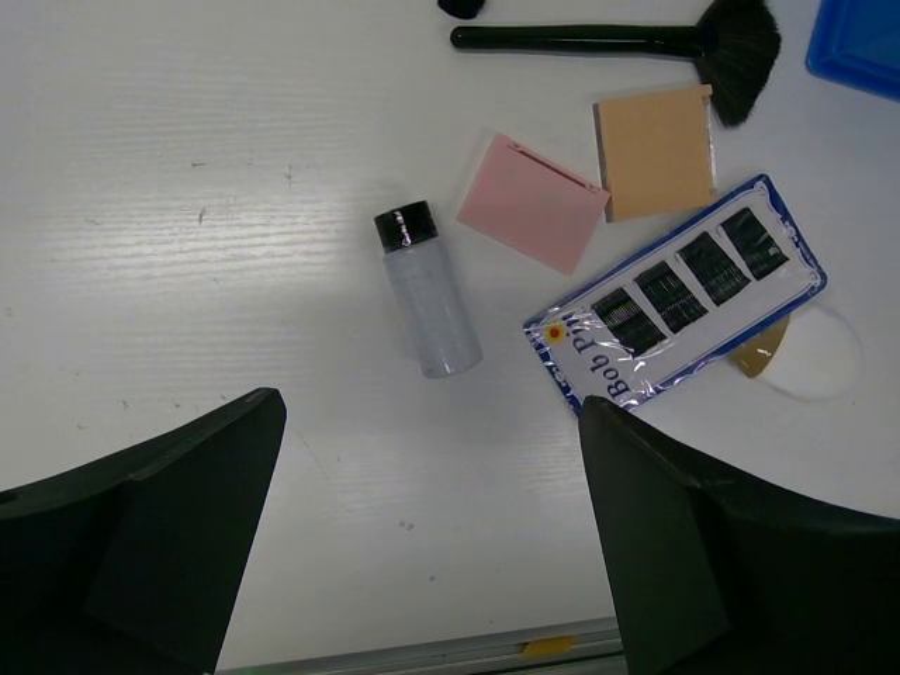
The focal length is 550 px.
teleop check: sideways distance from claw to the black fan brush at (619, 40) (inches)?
About 3.8 in to the right, I think.
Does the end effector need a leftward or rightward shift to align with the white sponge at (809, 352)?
Right, that's it.
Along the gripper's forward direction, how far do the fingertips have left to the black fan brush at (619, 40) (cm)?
23.4 cm.
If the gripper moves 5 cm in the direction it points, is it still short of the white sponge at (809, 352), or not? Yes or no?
Yes
